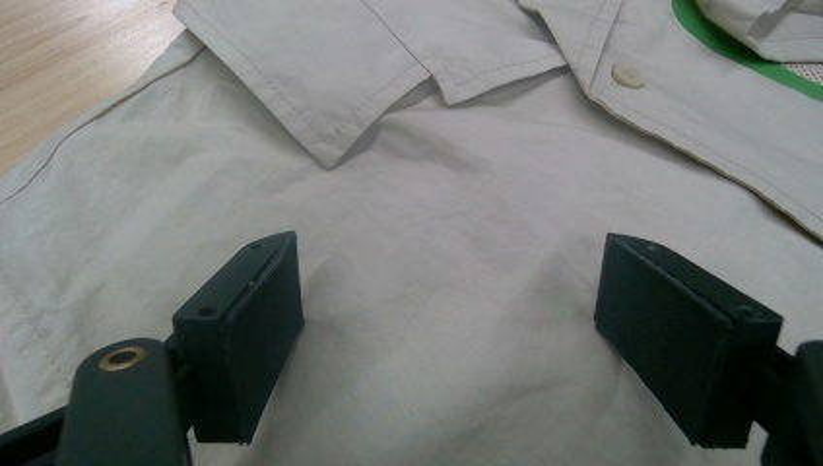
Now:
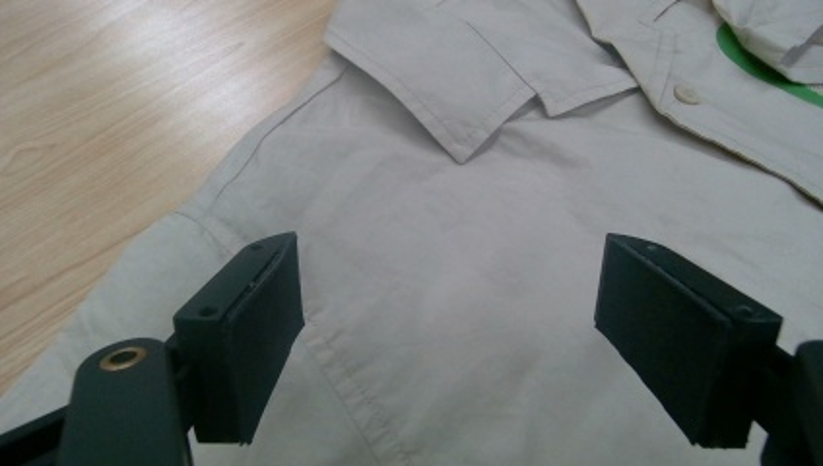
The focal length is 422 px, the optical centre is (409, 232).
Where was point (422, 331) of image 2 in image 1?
hidden
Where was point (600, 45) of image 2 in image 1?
[527, 14]
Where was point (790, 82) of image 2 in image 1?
[762, 60]
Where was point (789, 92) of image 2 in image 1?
[759, 72]
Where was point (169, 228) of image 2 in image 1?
out of view
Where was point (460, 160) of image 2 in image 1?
[328, 164]
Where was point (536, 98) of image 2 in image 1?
[431, 80]
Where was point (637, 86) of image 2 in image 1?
[565, 64]
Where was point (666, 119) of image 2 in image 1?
[599, 107]
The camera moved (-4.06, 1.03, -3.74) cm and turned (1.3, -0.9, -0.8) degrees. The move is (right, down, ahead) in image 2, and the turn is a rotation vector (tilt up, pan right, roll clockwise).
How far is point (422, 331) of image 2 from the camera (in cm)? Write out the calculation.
Same point in image 1: hidden, so can't triangulate
Depth by eye ≈ 12.9 cm
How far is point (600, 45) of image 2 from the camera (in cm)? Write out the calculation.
Same point in image 1: (527, 14)
Lens distortion: small
Without the rotation = (527, 14) rotated by (-1.3, 0.9, 0.8) degrees = (536, 27)
Disparity in x = 536 - 600 = -64 px
Pixels from centre = 536 - 409 = 127 px
Depth = (focal length · move right - pixels from centre · move ahead) / disparity = (422 · (-4.06) - 127 · (-3.74)) / (-64) = (-1713.32 - (-474.98)) / (-64) = -1238.34 / (-64) = 19.3 cm
